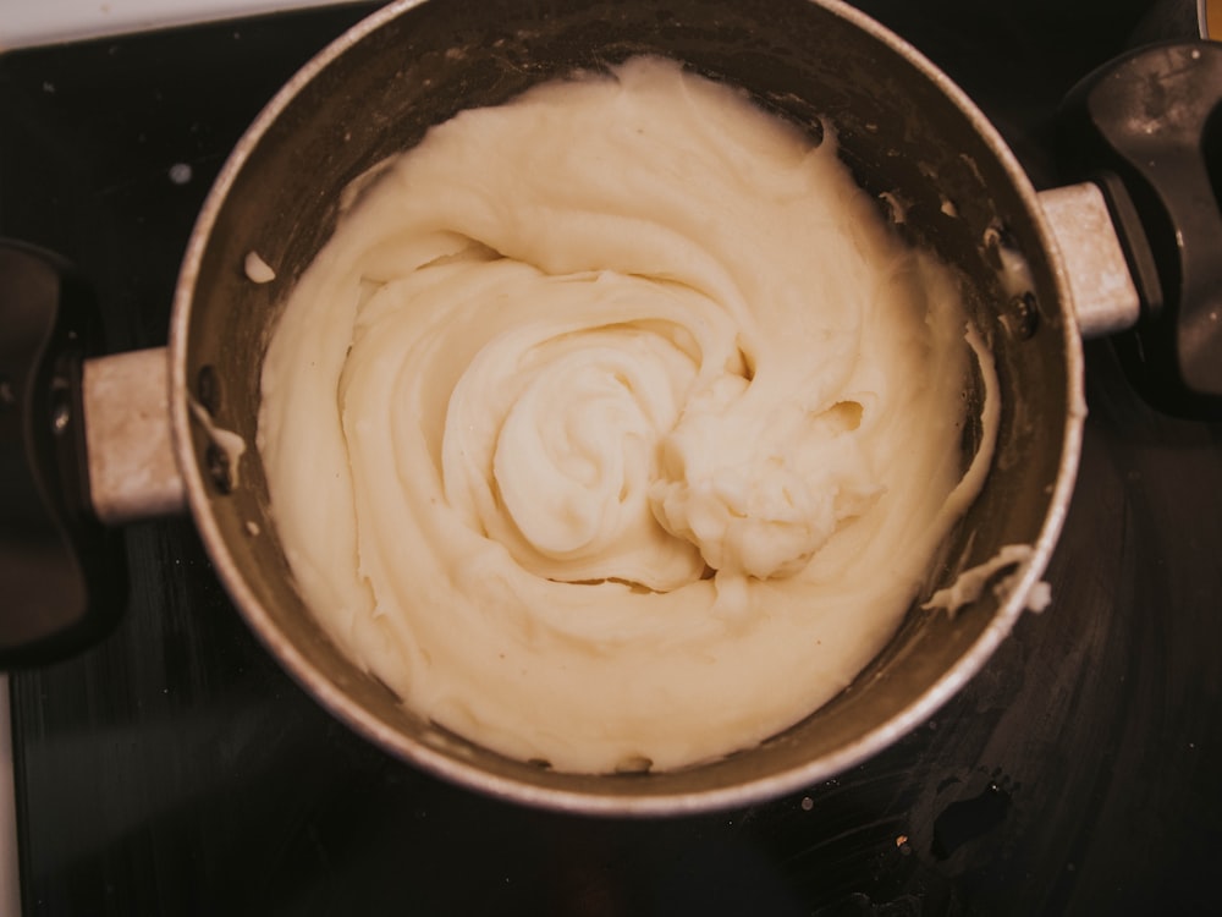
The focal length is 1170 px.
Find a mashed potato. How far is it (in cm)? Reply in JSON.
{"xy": [616, 424], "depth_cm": 28.9}
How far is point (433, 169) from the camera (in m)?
0.29
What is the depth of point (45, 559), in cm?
23.6
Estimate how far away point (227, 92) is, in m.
0.31
